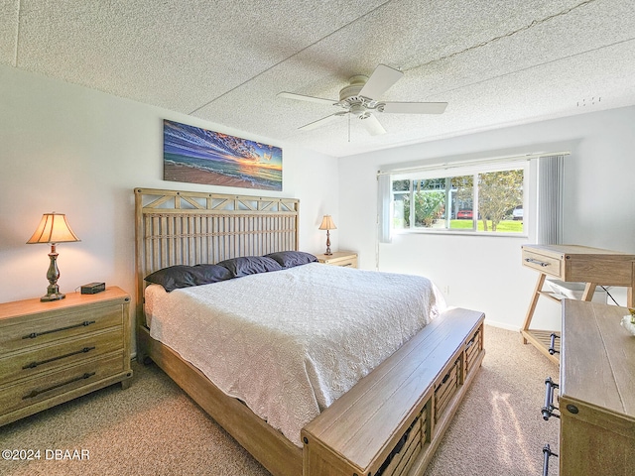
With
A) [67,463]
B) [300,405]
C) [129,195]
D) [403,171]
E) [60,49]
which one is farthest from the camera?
[403,171]

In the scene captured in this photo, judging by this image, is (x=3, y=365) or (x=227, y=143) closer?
(x=3, y=365)

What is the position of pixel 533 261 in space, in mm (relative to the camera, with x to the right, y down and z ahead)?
(2225, 240, 2824)

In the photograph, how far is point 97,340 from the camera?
2.10m

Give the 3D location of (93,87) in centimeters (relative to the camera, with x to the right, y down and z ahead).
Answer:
(-197, -132, 241)

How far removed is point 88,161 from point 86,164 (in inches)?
1.3

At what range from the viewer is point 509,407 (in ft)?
6.76

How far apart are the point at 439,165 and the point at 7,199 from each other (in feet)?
14.8

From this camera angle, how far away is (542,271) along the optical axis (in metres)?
2.67

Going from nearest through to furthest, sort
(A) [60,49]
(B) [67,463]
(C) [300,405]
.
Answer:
(C) [300,405] → (B) [67,463] → (A) [60,49]

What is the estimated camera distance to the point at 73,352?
1.99 m

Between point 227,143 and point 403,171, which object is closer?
point 227,143

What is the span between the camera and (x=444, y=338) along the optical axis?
2082mm

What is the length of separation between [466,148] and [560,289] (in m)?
2.02

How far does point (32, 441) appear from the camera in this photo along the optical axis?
67.6 inches

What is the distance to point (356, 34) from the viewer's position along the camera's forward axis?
166 centimetres

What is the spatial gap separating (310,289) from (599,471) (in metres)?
1.90

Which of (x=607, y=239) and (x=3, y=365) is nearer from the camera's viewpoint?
(x=3, y=365)

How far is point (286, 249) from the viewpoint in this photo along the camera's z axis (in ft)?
13.5

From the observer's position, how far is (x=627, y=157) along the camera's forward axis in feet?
9.16

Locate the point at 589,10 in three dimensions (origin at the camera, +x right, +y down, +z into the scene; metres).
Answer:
(1.48, -1.23, 1.49)

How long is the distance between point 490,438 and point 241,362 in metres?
1.67

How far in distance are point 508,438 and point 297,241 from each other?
320 centimetres
